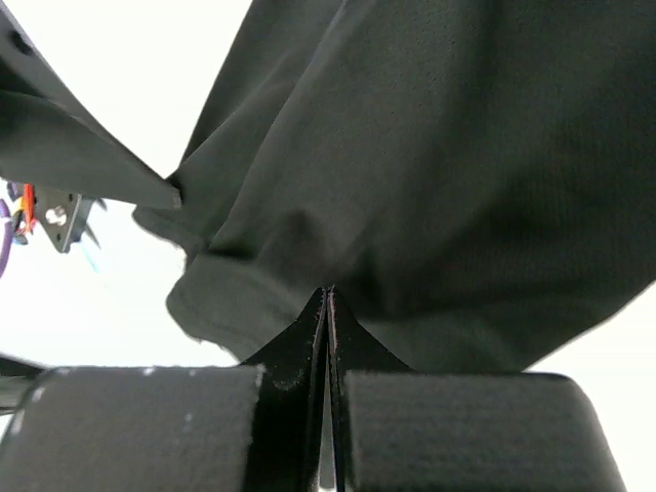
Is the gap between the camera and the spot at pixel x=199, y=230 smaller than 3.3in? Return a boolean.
false
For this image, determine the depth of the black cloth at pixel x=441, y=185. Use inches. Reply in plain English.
The black cloth at pixel x=441, y=185 sits 5.5in from the camera.
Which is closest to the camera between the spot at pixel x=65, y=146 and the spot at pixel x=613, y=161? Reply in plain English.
Between the spot at pixel x=65, y=146 and the spot at pixel x=613, y=161, the lens is nearest to the spot at pixel x=613, y=161.
